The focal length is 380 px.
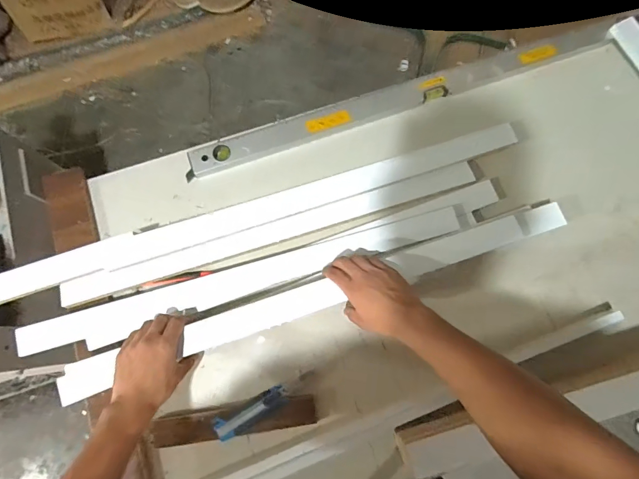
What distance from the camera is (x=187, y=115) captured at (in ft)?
5.435

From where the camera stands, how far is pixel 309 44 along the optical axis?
158.9cm

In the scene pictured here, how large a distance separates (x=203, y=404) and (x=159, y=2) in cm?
176.1

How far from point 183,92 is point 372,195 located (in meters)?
1.366

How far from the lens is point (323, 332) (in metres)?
0.656

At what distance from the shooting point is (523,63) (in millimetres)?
765

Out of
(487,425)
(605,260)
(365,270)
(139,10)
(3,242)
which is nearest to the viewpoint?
(487,425)

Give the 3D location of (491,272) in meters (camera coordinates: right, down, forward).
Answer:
(0.312, 0.059, 0.690)

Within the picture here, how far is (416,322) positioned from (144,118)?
1591mm

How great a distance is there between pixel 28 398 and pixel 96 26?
1506 mm

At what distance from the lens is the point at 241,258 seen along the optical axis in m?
0.670

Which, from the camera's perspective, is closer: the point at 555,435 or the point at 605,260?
the point at 555,435

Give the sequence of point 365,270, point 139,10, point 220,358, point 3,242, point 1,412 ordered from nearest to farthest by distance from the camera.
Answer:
point 365,270 < point 220,358 < point 3,242 < point 1,412 < point 139,10

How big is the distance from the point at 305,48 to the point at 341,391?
1.423 m

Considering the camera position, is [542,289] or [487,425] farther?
[542,289]

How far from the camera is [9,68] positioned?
165.9 centimetres

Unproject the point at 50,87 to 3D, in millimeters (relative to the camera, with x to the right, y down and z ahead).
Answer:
(-1147, -647, 1618)

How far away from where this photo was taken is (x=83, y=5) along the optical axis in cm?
157.1

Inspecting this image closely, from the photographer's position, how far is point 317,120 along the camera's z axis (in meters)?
0.729

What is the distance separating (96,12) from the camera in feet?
5.277

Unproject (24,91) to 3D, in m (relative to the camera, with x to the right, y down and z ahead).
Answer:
(-1.263, -0.635, 1.623)

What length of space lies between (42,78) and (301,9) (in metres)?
1.149
